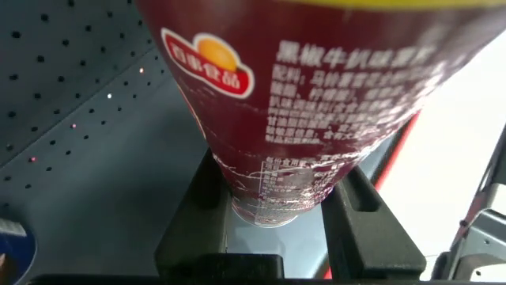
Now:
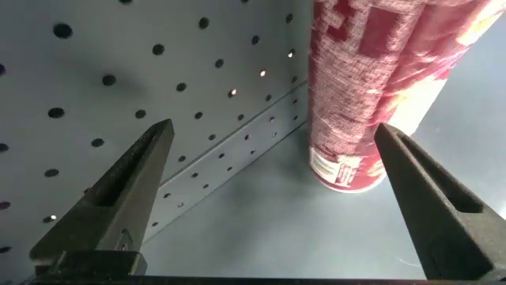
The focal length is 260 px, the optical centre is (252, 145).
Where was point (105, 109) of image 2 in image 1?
[16, 54]
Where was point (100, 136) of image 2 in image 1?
[15, 72]
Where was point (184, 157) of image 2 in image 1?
[79, 95]
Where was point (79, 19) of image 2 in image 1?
out of view
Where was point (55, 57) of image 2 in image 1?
out of view
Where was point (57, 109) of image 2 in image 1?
out of view
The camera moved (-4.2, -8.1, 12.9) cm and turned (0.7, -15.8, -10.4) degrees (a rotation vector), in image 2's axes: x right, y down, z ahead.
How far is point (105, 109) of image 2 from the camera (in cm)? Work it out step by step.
Match in image 1: (16, 54)
Lens distortion: small
With the camera's turn undone = (16, 54) rotated by (-0.7, 15.8, 10.4) degrees = (138, 44)
Disparity in y = 44 - 109 = -65 px
Pixels from centre = 44 - 145 = -101 px
Depth = (focal length * move down - pixels from centre * move ahead) / disparity = (260 * (-8.1) - (-101) * 12.9) / (-65) = (-2106 - (-1302.9)) / (-65) = -803.1 / (-65) = 12.4 cm
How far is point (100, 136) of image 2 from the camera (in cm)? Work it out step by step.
Match in image 1: (15, 72)
Lens distortion: small
With the camera's turn undone = (15, 72) rotated by (-0.7, 15.8, 10.4) degrees = (135, 59)
Disparity in y = 59 - 136 = -77 px
Pixels from centre = 59 - 145 = -86 px
Depth = (focal length * move down - pixels from centre * move ahead) / disparity = (260 * (-8.1) - (-86) * 12.9) / (-77) = (-2106 - (-1109.4)) / (-77) = -996.6 / (-77) = 12.9 cm
